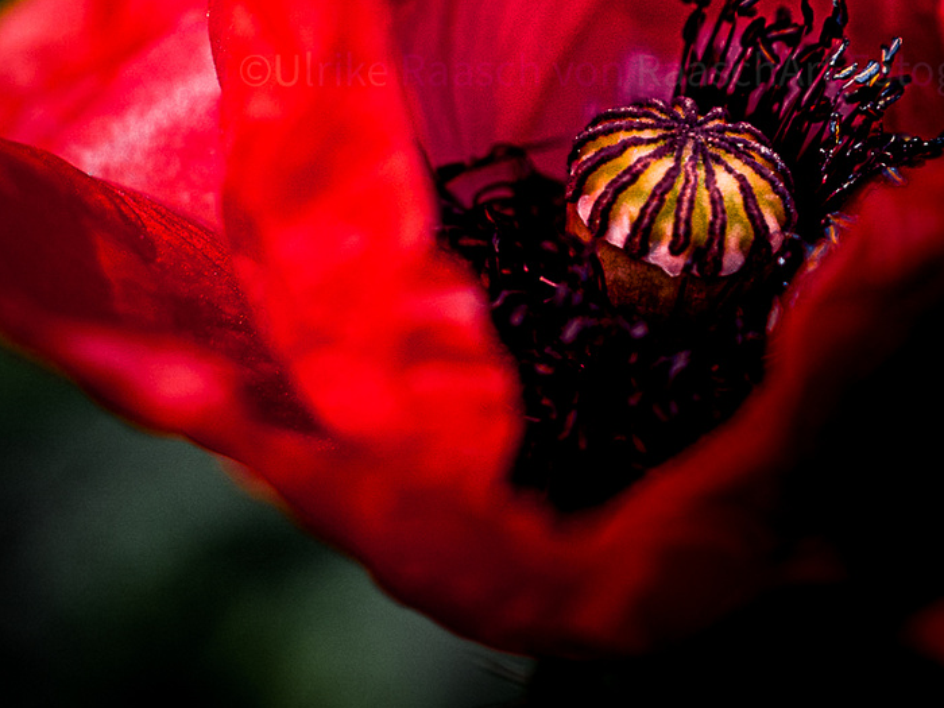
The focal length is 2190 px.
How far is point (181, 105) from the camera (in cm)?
11.1
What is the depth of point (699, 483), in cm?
7.7
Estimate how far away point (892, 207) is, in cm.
7.8
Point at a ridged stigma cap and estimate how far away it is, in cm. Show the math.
Location: (680, 186)
Edge pixels: (571, 157), (793, 219)
Size in the image = √((793 - 571)² + (219 - 157)²) = 230 px
Actual size ≈ 1.1 cm
Depth = focal length · actual size / size in the image = 2190 · 1.1 / 230 = 10.5 cm
